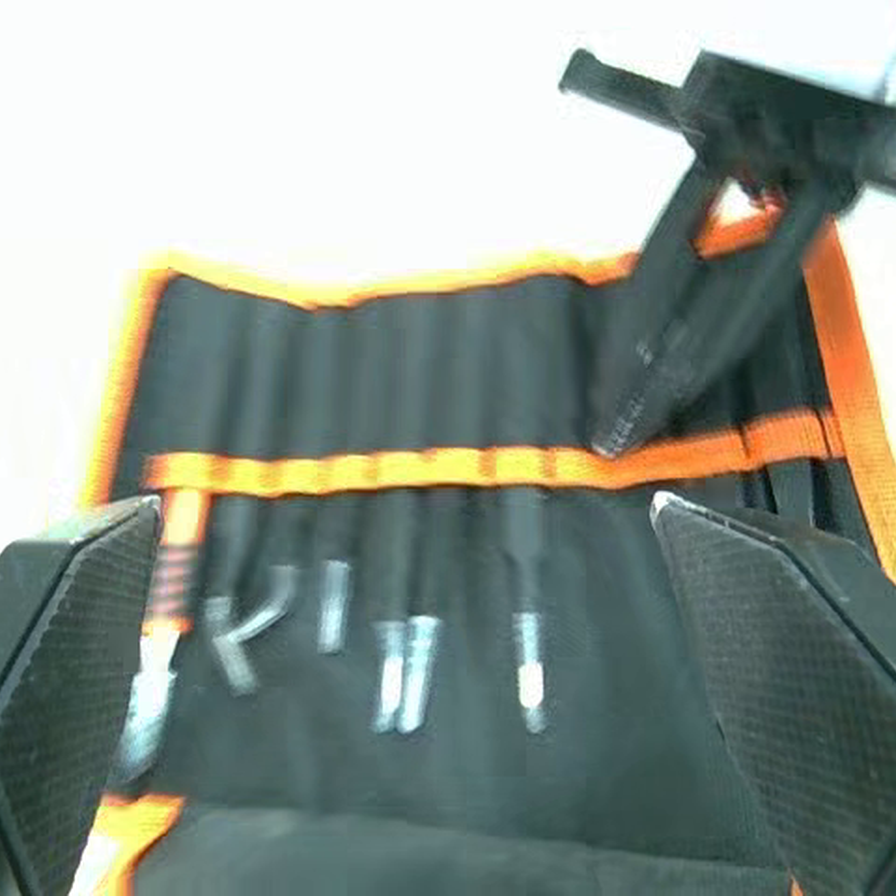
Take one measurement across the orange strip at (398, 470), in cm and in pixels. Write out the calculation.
True span ≈ 18.3 cm
Endpoints: (150, 488), (839, 440)
Span in pixels = √((839 − 150)² + (488 − 440)²) = 691 px
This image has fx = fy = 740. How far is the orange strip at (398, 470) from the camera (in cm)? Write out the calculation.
Distance from the camera = focal length × true span ÷ span in pixels = 740 × 18.3 ÷ 691 = 19.6 cm
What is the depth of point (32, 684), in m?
0.063
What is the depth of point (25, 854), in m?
0.063
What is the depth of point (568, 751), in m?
0.175
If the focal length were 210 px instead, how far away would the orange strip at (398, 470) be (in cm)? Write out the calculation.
Distance from the camera = focal length × true span ÷ span in pixels = 210 × 18.3 ÷ 691 = 5.6 cm
